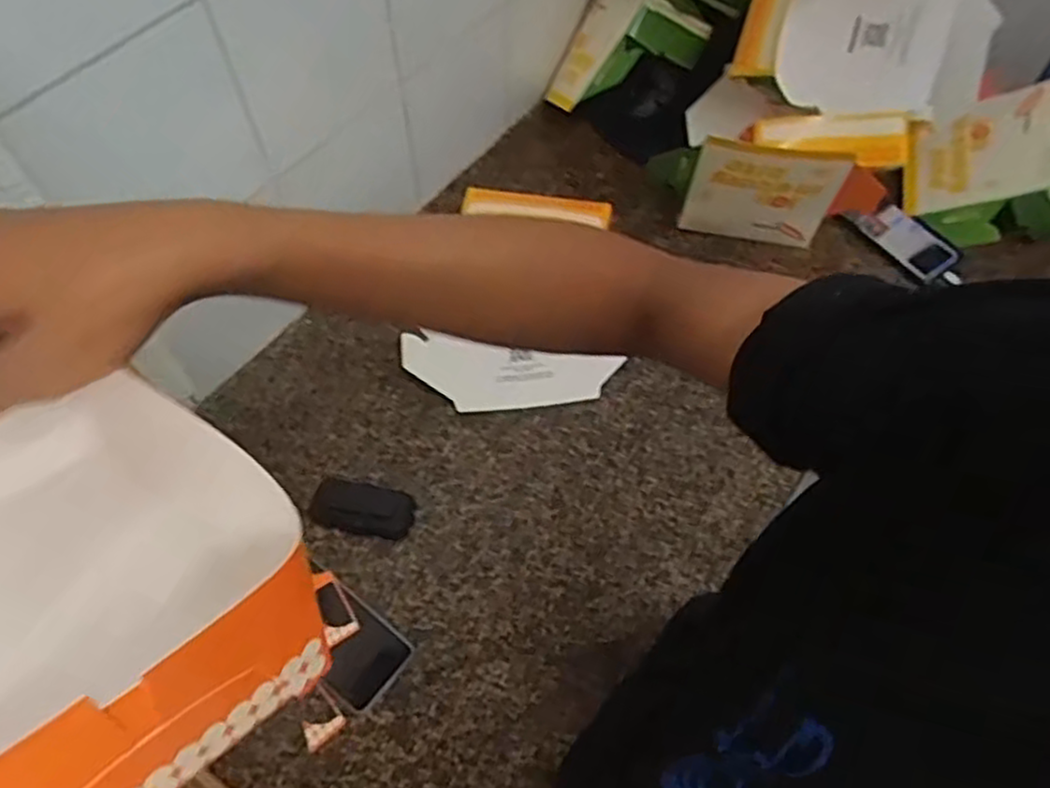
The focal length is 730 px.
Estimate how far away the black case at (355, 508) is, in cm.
78.4
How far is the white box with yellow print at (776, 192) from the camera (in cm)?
91.0
